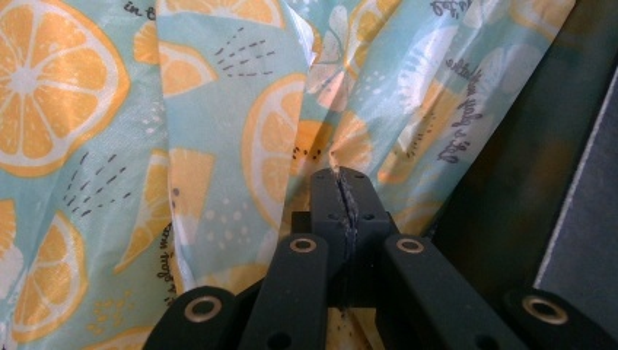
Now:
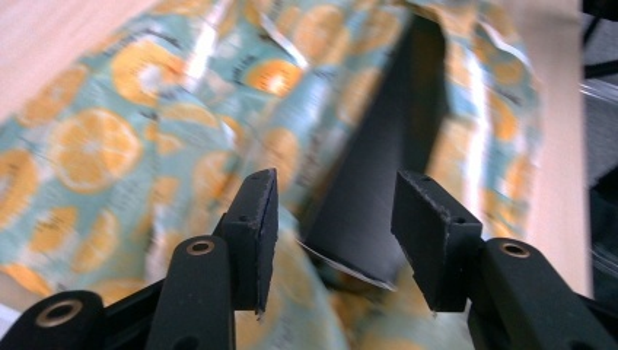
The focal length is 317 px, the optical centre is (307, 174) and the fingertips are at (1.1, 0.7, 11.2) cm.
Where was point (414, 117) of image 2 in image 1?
out of view
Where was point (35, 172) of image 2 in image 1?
out of view
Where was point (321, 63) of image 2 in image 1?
out of view
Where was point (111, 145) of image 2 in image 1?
[67, 75]
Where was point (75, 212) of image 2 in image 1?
[10, 210]
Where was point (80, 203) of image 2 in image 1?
[17, 194]
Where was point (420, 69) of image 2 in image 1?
out of view
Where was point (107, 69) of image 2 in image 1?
out of view
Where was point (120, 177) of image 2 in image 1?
[84, 144]
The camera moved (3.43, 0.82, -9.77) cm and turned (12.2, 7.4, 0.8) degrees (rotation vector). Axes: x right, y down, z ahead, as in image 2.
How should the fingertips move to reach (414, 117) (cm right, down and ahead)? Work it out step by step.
Match in image 1: out of view, so can't triangulate
Depth: about 20.7 cm
Right of the camera = (x - centre x) * depth / focal length = (414 - 307) * 20.7 / 317 = 7.0 cm
Down from the camera = (y - centre y) * depth / focal length = (117 - 174) * 20.7 / 317 = -3.7 cm
Offset = (right, down, depth) - fingertips = (7.0, -3.7, 20.7) - (1.1, 0.7, 11.2) = (5.9, -4.4, 9.5) cm
Is that point where the fingertips would close? no
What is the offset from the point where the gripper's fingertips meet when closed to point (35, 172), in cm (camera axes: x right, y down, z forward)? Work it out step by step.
Match in image 1: out of view, so can't triangulate
Depth: about 17.5 cm
Right of the camera: about -15.2 cm
Down from the camera: about -0.1 cm
Offset = (right, down, depth) - fingertips = (-15.2, -0.1, 17.5) - (1.1, 0.7, 11.2) = (-16.3, -0.8, 6.3) cm
Is that point where the fingertips would close? no
